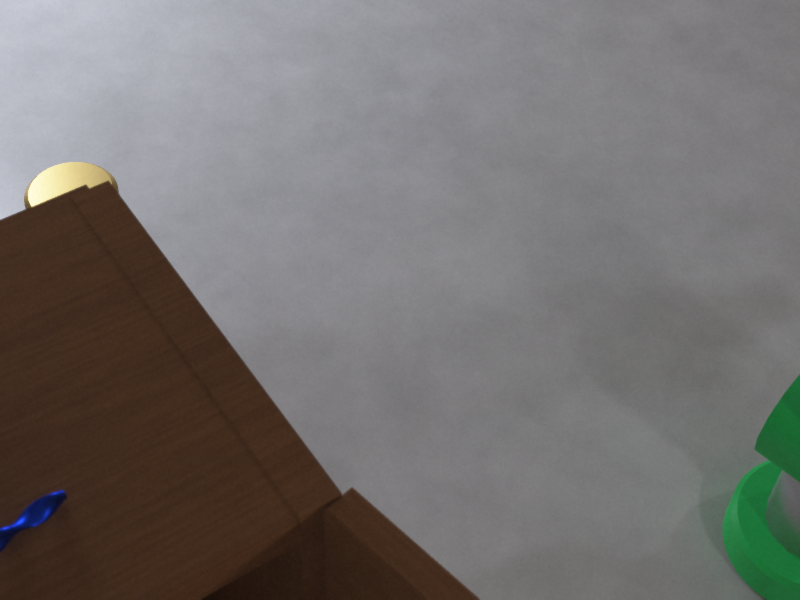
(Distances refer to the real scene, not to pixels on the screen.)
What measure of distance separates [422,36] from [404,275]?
33.0 cm

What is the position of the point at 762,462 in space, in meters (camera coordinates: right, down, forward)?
(0.284, 0.127, 1.008)

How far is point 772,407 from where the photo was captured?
1042mm

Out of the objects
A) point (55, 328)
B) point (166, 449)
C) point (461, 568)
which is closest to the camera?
point (166, 449)

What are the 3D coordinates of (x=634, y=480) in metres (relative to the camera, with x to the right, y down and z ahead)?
(0.181, 0.140, 0.994)

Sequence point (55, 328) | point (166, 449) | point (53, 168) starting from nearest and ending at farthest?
point (166, 449) < point (55, 328) < point (53, 168)

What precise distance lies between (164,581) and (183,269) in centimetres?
70.5

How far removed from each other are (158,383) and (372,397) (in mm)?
557

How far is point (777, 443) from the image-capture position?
0.845m

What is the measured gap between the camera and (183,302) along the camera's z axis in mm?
511

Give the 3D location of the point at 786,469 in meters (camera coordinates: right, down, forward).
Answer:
(0.258, 0.113, 0.857)

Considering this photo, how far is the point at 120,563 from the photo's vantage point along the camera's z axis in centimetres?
43.7

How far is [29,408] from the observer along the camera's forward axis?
1.563ft

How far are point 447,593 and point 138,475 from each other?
118mm

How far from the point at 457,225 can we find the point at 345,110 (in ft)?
0.605

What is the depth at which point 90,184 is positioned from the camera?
40.45 inches

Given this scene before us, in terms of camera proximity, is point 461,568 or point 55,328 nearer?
point 55,328

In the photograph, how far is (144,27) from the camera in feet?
4.363

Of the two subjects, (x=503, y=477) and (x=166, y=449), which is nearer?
(x=166, y=449)

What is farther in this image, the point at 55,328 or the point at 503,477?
the point at 503,477

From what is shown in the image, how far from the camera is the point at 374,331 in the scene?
3.545ft

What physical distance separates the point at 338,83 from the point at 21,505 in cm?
88.4

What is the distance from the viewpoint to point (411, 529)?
96.0cm
